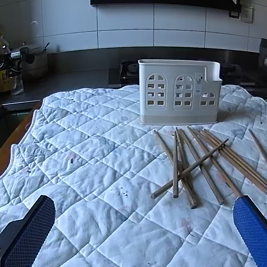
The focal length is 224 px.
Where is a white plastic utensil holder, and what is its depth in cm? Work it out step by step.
Pixel: (180, 91)
Endpoints: (139, 92), (220, 92)
Size in pixels = 220 - 139 = 81 px
Physical size: about 19.0 cm
Depth = focal length * physical size / size in pixels = 224 * 19.0 / 81 = 52.5 cm
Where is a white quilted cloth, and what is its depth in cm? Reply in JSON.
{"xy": [105, 227], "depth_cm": 26.2}
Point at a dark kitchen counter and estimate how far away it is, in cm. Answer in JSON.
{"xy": [69, 82], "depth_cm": 99.6}
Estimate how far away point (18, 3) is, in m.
1.005
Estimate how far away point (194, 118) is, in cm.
52.1
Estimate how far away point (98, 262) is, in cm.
21.4
